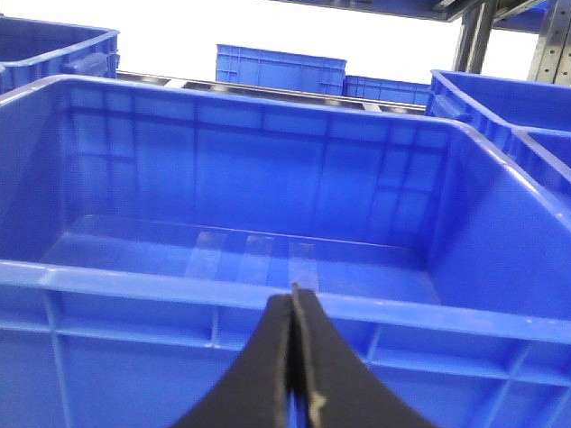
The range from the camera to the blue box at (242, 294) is 7.3 in.
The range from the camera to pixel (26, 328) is 7.5 in.
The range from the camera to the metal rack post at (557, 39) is 46.0 in.
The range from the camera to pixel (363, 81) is 66.7 in.
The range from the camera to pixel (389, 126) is 18.3 in.
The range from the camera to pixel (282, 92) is 44.4 in.
